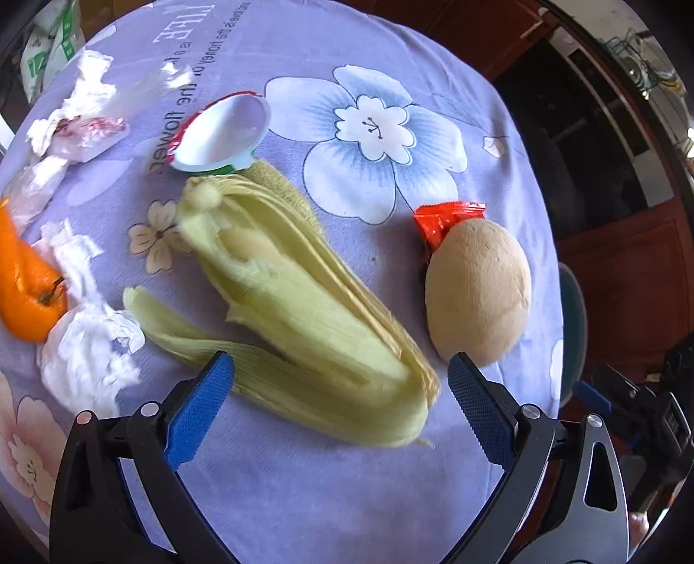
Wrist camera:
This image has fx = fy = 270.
| true distance the surface at (250, 370) to the lilac tablecloth at (347, 485) (mm) | 90 |
| true distance the surface at (203, 312) to the printed blue flower at (372, 126) (mm) | 167 |
| true distance the surface at (370, 152) to the surface at (295, 353) (mm) | 137 |
| true distance the surface at (131, 135) to the surface at (491, 101) (mm) | 388 |
| closer: the printed blue flower at (372, 126) or the lilac tablecloth at (347, 485) | lilac tablecloth |
